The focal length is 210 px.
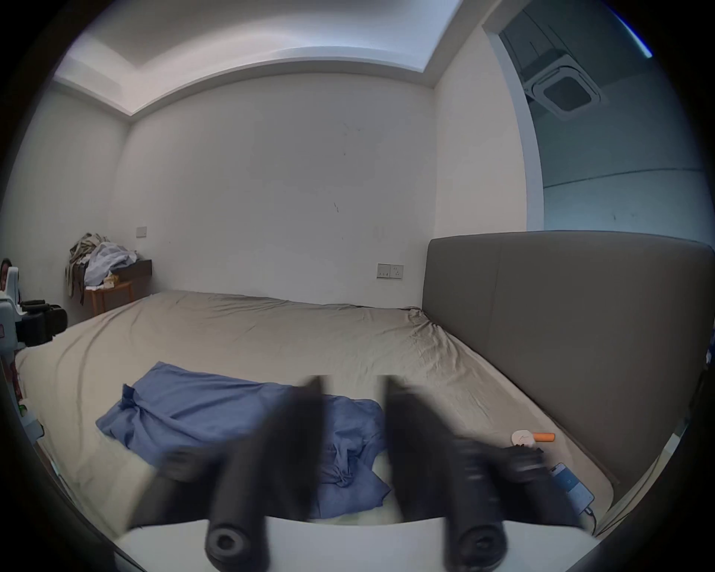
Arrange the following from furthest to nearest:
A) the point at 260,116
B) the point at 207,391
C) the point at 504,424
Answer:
the point at 260,116 > the point at 207,391 > the point at 504,424

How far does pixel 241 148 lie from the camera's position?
116.7 cm

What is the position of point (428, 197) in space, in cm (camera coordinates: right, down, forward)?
(48.8, -61.9, 132.4)

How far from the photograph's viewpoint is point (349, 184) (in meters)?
1.280

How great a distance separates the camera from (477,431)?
36.7 centimetres

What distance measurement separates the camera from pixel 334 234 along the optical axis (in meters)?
1.329

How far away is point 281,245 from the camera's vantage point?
131.5 centimetres

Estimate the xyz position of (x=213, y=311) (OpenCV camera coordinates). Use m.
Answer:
(-0.794, 0.138, 0.984)

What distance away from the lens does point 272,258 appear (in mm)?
1324

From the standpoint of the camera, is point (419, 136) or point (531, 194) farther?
point (419, 136)

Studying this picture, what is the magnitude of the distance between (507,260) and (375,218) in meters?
0.901

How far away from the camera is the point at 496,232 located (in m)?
0.739

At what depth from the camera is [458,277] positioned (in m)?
0.934

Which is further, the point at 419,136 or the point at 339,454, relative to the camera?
the point at 419,136

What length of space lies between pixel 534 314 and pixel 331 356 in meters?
0.673

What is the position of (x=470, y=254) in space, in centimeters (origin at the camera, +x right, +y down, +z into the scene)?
(49.7, -14.4, 83.7)

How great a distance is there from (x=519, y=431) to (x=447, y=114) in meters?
1.703

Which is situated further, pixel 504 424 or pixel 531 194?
pixel 531 194

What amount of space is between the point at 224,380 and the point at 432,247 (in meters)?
1.264

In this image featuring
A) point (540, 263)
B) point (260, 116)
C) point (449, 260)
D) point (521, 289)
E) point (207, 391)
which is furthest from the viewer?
point (260, 116)

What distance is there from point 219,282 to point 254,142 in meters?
1.055

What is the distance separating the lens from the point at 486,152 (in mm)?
739

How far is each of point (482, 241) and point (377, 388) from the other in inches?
27.01
